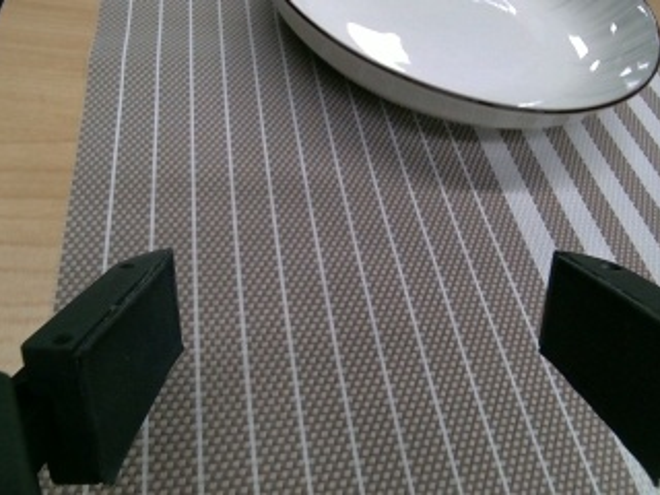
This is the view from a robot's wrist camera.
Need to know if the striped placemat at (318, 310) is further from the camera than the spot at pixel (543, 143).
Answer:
No
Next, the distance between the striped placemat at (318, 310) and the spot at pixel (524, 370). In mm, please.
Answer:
64 mm
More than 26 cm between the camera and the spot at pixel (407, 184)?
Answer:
No
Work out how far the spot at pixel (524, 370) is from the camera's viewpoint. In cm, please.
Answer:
13.4 cm
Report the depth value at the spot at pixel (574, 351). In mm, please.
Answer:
83 mm
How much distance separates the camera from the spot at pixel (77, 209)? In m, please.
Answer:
0.137 m
